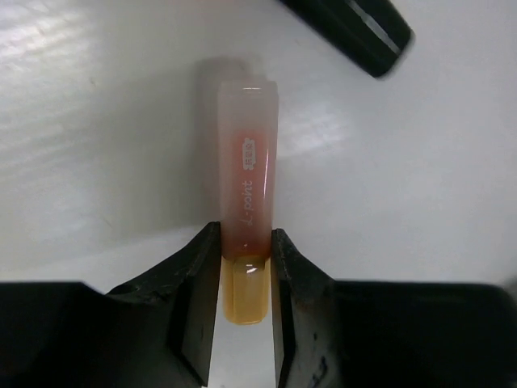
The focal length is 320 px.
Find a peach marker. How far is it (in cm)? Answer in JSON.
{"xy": [248, 103], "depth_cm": 11.3}
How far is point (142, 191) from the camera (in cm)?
13.6
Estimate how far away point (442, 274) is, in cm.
24.4
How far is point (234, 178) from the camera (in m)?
0.12
